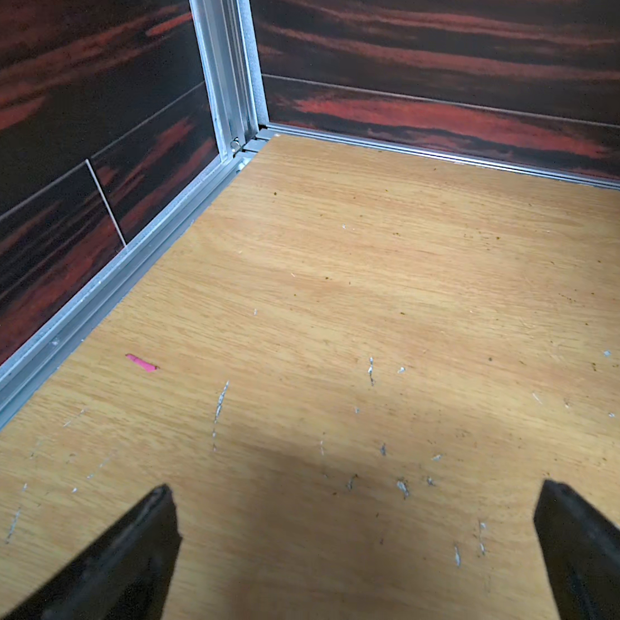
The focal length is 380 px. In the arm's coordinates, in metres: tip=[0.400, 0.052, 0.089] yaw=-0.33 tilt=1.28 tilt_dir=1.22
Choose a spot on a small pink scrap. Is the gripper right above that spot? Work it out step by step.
Small pink scrap: pixel (141, 362)
Where the gripper would land: (343, 582)
Error right in the image ~ -0.122 m
Error up in the image ~ 0.101 m
Image right, in the arm's axes = (cos(yaw), sin(yaw)) = (cos(-0.33), sin(-0.33)) = (0.946, -0.324)
Image up, in the arm's axes = (-sin(yaw), cos(yaw)) = (0.324, 0.946)
Move = error right * image right + error up * image up = -0.122 * (0.946, -0.324) + 0.101 * (0.324, 0.946) = (-0.083, 0.135) m
Goal = tip + move = (0.400, 0.052) + (-0.083, 0.135) = (0.317, 0.187) m
Distance to move = sqrt((-0.083)**2 + 0.135**2) = 0.158 m
Lined up (within 0.02 m)? 0.158 >= 0.02, so no
